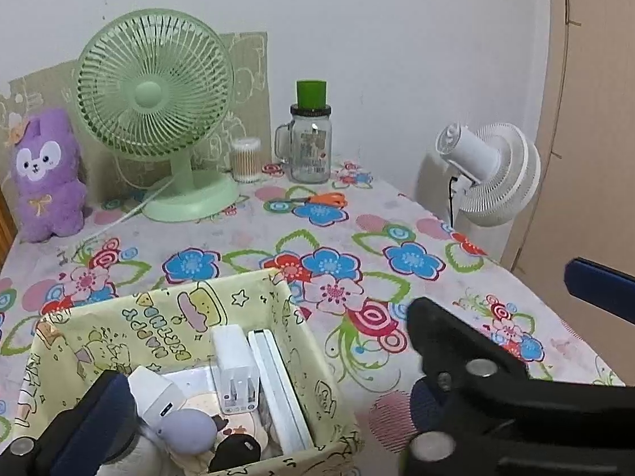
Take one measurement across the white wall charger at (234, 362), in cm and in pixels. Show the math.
Real size ≈ 6.9 cm
Edges: (229, 325), (241, 413)
Apparent size = √((241 − 229)² + (413 − 325)²) = 89 px
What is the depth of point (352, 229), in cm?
49.1
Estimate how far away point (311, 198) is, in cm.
57.2
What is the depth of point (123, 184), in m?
0.628
